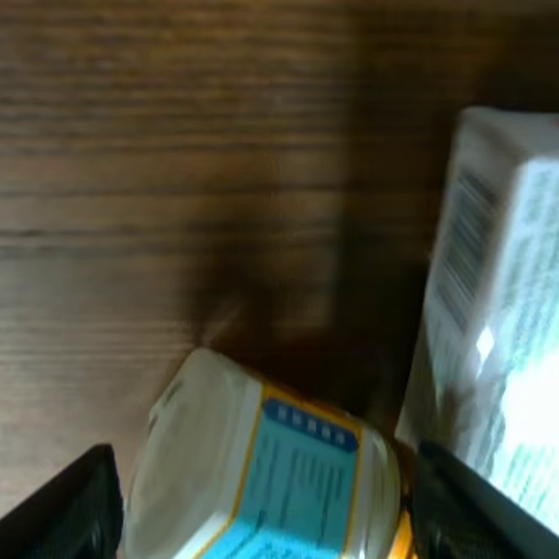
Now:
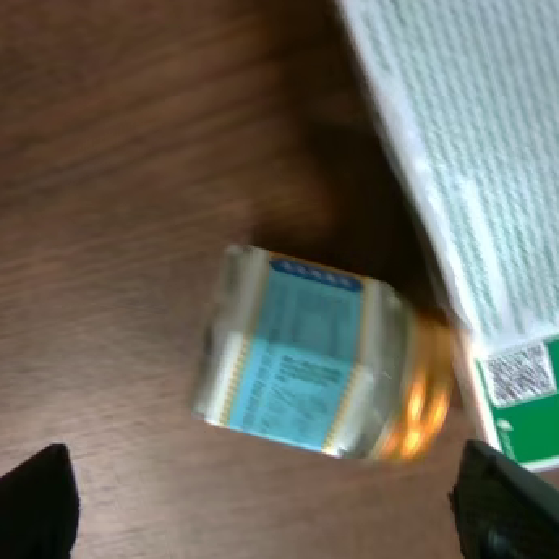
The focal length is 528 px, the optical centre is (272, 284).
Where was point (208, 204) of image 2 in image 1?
[187, 277]
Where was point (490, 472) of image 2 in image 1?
on the gripper
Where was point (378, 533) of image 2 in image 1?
out of view
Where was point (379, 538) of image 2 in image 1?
out of view
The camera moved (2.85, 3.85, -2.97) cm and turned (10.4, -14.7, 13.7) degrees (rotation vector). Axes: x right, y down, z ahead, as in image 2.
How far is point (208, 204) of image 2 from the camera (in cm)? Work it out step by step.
Same point in image 1: (187, 277)
Lens distortion: small
Without the rotation = (187, 277) rotated by (-10.4, 14.7, -13.7) degrees = (335, 377)
Disparity in y = 377 − 204 = 173 px
Pixels from centre = 377 − 284 = 93 px
Depth = (focal length × move down − pixels from centre × move ahead) ÷ disparity = (528 × 3.85 − 93 × (-2.97)) ÷ 173 = (2032.8 − (-276.21)) ÷ 173 = 2309.01 ÷ 173 = 13.3 cm
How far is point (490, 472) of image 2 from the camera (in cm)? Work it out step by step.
Same point in image 1: it moves with the camera, so can't triangulate
Depth ≈ 8.2 cm
